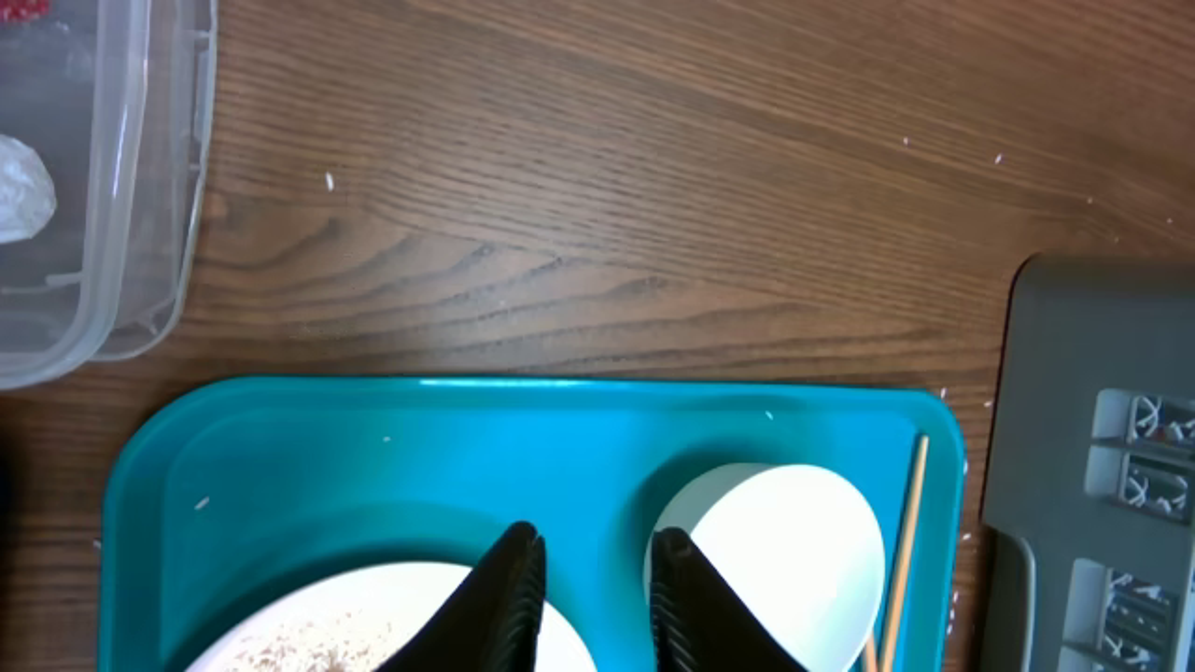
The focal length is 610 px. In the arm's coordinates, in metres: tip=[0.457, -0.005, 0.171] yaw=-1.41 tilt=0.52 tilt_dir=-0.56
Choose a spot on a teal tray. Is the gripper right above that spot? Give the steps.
Teal tray: pixel (292, 478)
Going straight down, the gripper lands at: (454, 393)
Offset right in the picture ≈ -0.061 m
Offset up in the picture ≈ -0.033 m
Picture right, in the arm's axes = (cos(yaw), sin(yaw)) = (cos(-1.41), sin(-1.41)) = (0.160, -0.987)
Picture up, in the arm's axes = (-sin(yaw), cos(yaw)) = (0.987, 0.160)
Move = offset right · picture right + offset up · picture up = -0.061 · (0.160, -0.987) + (-0.033) · (0.987, 0.160) = (-0.042, 0.055) m
Target = tip + move = (0.457, -0.005) + (-0.042, 0.055) = (0.415, 0.050) m
Length of the move = √((-0.042)² + 0.055²) = 0.069 m
Lined up (within 0.02 m)? 0.069 ≥ 0.02, so no
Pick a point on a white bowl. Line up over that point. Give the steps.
White bowl: pixel (777, 521)
Going straight down, the gripper lands at: (454, 393)
Offset right in the picture ≈ 0.136 m
Offset up in the picture ≈ -0.057 m
Picture right, in the arm's axes = (cos(yaw), sin(yaw)) = (cos(-1.41), sin(-1.41)) = (0.160, -0.987)
Picture up, in the arm's axes = (-sin(yaw), cos(yaw)) = (0.987, 0.160)
Move = offset right · picture right + offset up · picture up = 0.136 · (0.160, -0.987) + (-0.057) · (0.987, 0.160) = (-0.034, -0.143) m
Target = tip + move = (0.457, -0.005) + (-0.034, -0.143) = (0.423, -0.148) m
Length of the move = √((-0.034)² + (-0.143)²) = 0.147 m
Lined up before the move (within 0.02 m)? 0.147 ≥ 0.02, so no
